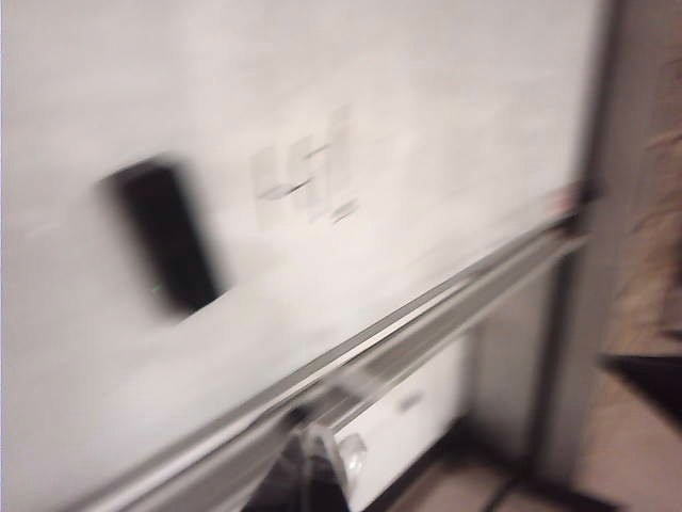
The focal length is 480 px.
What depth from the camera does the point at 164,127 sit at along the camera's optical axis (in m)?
0.355

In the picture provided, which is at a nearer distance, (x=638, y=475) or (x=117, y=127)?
(x=117, y=127)

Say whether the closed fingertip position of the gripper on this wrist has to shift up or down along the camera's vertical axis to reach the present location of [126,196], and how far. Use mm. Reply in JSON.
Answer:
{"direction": "up", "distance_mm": 78}

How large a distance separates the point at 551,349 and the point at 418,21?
110.8 cm

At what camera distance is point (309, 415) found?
0.555 m

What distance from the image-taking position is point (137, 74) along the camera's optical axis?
32.9 centimetres

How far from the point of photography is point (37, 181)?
0.306 metres

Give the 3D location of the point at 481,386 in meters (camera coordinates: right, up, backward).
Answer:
(0.447, -0.441, -1.653)

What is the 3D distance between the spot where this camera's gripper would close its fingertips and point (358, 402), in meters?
0.497

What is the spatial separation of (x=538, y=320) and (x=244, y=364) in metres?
1.091

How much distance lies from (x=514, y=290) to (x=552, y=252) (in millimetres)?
201

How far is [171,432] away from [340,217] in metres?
0.273

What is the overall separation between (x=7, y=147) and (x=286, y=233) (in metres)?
0.241

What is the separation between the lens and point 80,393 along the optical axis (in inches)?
14.78

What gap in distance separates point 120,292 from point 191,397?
0.139m

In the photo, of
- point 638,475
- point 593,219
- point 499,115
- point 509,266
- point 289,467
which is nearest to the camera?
point 289,467

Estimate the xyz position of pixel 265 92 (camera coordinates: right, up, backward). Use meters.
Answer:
(-0.071, 0.139, -0.410)

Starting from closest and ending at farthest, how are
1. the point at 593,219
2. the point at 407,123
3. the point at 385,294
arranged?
the point at 407,123
the point at 385,294
the point at 593,219

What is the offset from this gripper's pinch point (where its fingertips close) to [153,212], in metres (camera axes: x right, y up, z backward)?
(-0.129, 0.069, -0.248)

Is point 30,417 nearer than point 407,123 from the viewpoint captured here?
Yes

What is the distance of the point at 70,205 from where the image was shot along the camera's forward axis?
1.066 ft

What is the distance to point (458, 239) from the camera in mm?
768

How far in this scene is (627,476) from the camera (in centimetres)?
167.4

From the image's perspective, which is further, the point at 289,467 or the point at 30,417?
the point at 30,417

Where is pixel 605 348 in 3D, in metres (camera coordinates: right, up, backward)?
(0.663, -0.236, -1.262)

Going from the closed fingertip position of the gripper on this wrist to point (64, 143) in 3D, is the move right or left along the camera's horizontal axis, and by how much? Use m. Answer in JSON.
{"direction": "left", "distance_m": 0.173}

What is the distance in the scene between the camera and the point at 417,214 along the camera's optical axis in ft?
2.139
